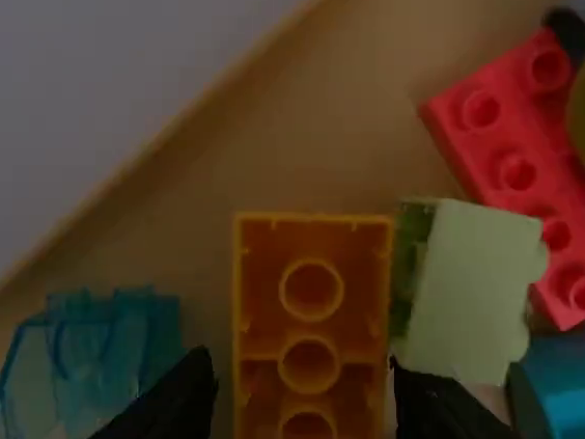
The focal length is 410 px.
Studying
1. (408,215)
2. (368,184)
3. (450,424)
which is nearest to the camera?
(450,424)

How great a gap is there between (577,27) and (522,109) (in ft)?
0.062

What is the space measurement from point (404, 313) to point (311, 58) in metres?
0.064

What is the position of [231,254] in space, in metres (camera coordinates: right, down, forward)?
(-0.016, 0.009, 0.106)

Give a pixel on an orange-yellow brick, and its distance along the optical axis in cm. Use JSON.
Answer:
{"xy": [312, 324], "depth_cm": 8.1}

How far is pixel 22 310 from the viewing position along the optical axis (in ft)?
0.362

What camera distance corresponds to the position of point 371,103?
0.327ft

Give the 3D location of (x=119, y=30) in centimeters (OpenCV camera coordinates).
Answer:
(-4.5, -4.9, 10.5)

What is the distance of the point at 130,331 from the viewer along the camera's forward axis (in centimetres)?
9.4

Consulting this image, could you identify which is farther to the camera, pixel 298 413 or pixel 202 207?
pixel 202 207

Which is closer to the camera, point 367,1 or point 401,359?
point 401,359

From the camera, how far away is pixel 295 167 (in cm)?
10.2

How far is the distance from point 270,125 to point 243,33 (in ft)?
0.079

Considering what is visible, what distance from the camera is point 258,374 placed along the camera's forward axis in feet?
0.268

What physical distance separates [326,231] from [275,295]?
0.64 inches

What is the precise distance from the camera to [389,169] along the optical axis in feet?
0.333

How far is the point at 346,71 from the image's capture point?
9.9 cm

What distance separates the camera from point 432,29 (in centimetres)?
9.6

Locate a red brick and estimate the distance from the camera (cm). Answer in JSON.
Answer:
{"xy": [518, 168], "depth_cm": 9.2}

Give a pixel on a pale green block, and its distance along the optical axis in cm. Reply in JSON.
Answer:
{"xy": [471, 289], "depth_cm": 7.3}
